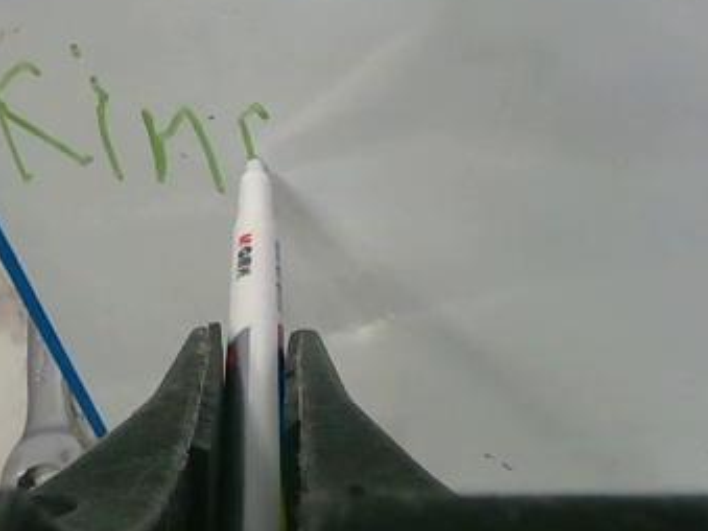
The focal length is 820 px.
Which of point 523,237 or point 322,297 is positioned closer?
point 523,237

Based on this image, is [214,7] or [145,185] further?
[145,185]

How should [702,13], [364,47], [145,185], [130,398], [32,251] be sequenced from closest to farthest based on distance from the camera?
[702,13] < [364,47] < [145,185] < [32,251] < [130,398]

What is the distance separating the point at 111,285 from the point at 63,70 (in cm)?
6.9

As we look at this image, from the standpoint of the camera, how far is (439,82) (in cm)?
17.8

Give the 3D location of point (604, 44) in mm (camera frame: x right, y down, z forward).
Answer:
(50, -44, 165)

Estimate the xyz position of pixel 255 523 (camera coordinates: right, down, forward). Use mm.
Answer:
(-12, 30, 97)

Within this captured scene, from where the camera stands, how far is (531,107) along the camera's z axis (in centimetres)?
17.7

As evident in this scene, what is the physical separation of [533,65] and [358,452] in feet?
0.35

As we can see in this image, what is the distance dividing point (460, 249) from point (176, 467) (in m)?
0.13

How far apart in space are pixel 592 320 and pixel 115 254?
0.13 meters

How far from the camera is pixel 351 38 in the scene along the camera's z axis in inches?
6.97

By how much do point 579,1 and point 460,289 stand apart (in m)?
0.08

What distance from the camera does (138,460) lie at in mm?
88

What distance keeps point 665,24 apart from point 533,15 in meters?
0.03

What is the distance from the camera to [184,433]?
0.10 metres

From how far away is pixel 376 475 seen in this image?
0.279ft

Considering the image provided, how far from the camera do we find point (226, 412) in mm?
114

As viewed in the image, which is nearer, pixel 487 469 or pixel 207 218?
pixel 207 218

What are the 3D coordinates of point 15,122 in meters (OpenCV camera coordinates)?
(-0.091, -0.038, 0.214)

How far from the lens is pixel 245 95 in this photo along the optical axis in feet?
0.63

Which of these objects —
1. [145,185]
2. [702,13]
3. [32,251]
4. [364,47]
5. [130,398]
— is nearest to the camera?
[702,13]

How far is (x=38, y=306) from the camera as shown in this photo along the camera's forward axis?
0.26 metres
